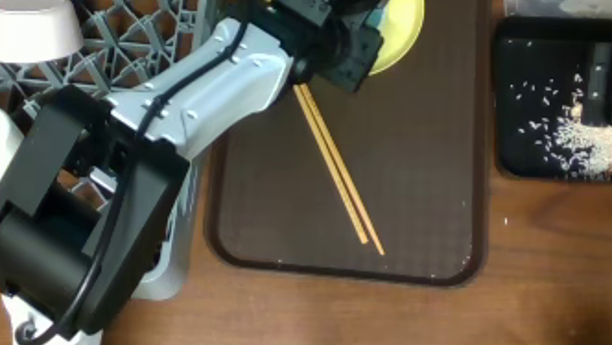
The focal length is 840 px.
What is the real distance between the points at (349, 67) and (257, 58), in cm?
22.5
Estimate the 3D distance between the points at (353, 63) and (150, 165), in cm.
37.9
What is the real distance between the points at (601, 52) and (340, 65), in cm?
24.6
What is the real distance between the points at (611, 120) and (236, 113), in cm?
29.0
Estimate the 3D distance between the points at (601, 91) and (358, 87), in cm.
23.1
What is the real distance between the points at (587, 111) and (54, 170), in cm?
42.6
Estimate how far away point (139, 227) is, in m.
0.473
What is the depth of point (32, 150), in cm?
48.9
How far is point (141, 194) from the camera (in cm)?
47.3
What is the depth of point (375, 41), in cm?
80.7
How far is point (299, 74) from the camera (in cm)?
66.5
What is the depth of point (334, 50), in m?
0.774
